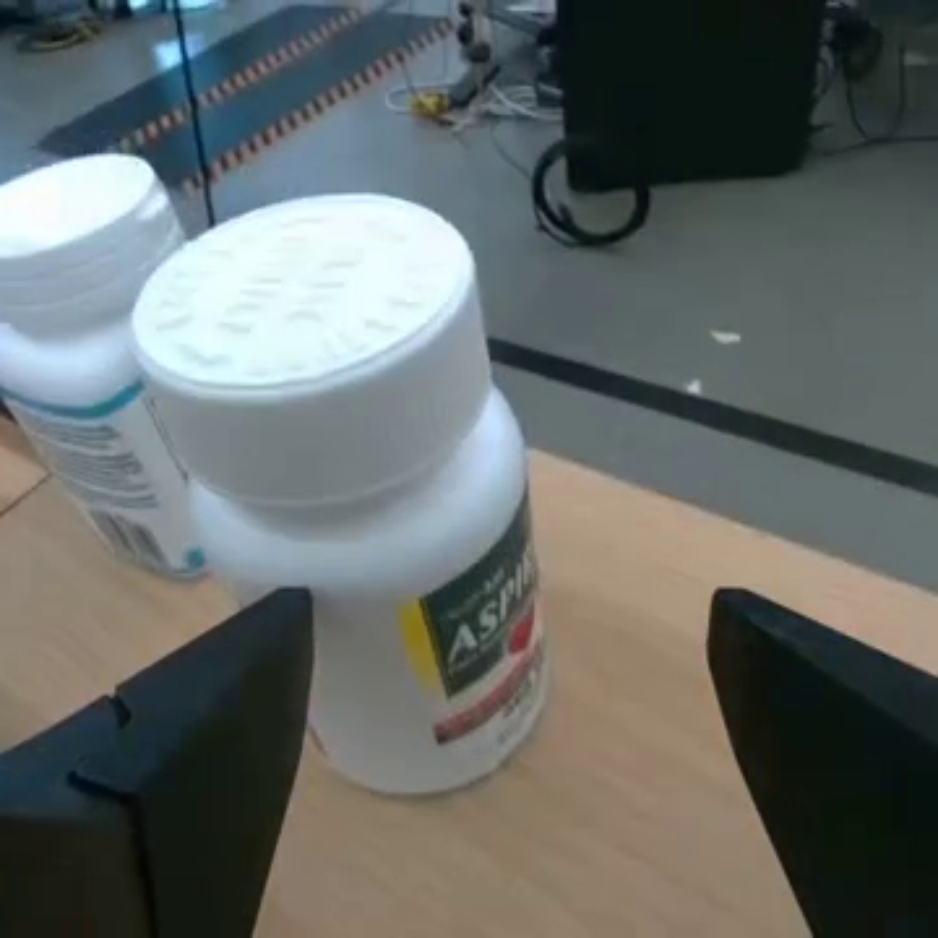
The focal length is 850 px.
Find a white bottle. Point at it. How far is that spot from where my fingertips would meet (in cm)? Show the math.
Where the fingertips would meet: pixel (523, 621), depth ≈ 10.9 cm
White bottle: pixel (373, 496), depth ≈ 10.4 cm
Ahead = object depth - fingertip depth = 10.4 - 10.9 = -0.5 cm
Right of the fingertips ≈ -1.9 cm
Down from the fingertips ≈ -1.6 cm
Distance = √(ahead² + right² + down²) = √((-0.5)² + (-1.9)² + (-1.6)²) = 2.5 cm
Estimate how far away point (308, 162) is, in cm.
274.1
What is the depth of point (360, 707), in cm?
13.0
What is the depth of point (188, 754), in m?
0.07
